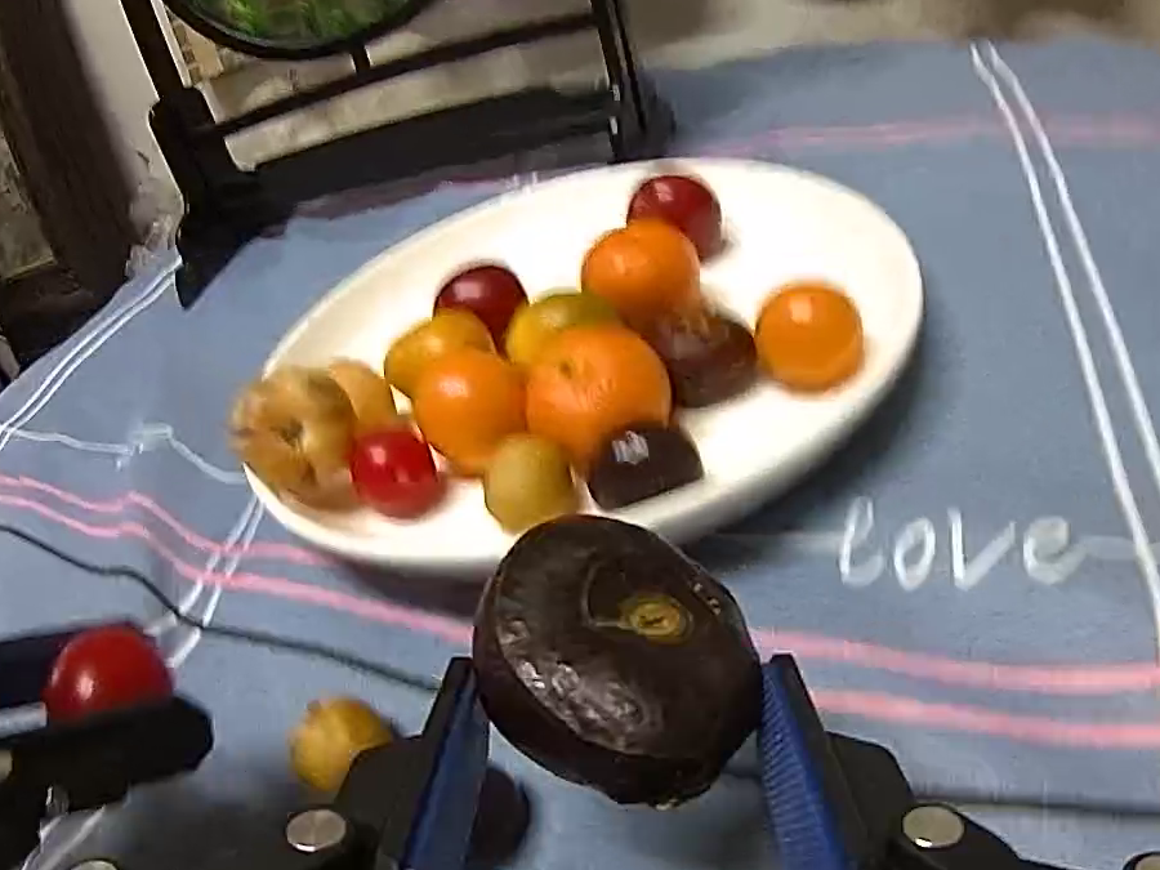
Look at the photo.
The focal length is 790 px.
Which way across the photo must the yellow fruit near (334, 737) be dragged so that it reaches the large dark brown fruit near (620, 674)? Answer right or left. Right.
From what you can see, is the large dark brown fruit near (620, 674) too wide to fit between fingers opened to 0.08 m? No.
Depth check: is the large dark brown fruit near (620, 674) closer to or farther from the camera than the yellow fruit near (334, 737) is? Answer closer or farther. Closer.
